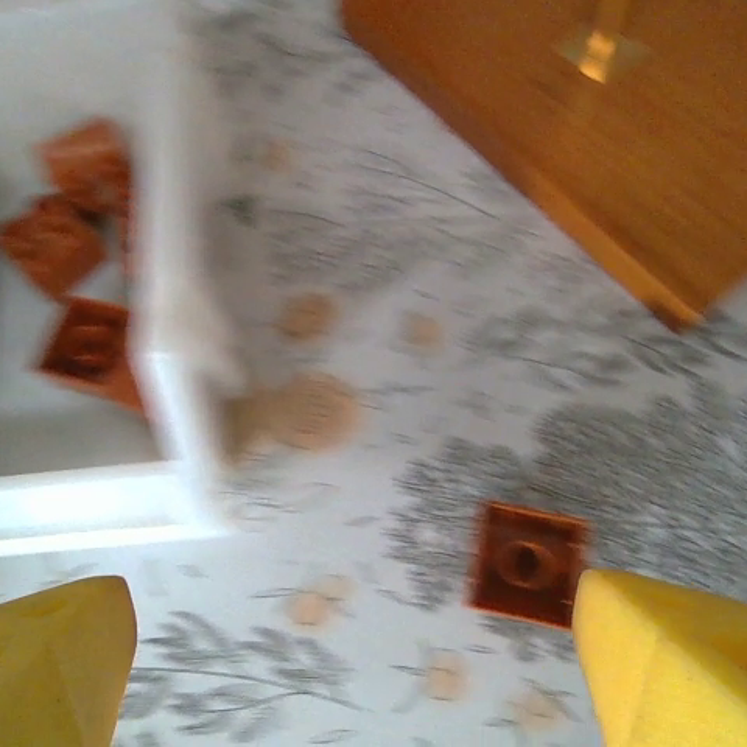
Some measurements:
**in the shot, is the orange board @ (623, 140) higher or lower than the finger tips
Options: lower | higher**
higher

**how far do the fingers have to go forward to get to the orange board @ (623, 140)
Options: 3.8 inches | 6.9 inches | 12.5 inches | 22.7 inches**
6.9 inches

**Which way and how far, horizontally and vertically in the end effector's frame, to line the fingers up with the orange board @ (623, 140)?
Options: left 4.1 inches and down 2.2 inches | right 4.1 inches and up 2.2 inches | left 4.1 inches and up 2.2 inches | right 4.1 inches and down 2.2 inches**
right 4.1 inches and up 2.2 inches

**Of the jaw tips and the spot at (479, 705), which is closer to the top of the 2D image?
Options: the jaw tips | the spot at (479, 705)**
the jaw tips

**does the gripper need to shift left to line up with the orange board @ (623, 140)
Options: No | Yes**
No

